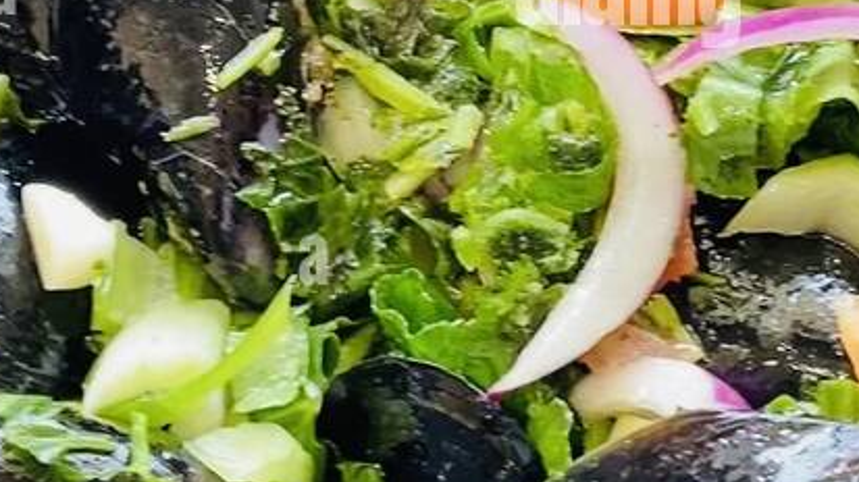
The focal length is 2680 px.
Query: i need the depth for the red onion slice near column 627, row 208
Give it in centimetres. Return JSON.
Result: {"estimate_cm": 41.5}
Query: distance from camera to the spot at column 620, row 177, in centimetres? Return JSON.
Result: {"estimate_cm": 41.8}
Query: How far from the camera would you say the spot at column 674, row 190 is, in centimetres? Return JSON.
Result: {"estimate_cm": 41.6}
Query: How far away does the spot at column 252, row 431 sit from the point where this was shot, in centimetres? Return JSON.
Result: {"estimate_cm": 39.0}
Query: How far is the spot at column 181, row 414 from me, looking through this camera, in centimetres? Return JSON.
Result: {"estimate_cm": 38.8}
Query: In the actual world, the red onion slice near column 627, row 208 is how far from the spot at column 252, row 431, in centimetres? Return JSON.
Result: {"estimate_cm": 6.7}
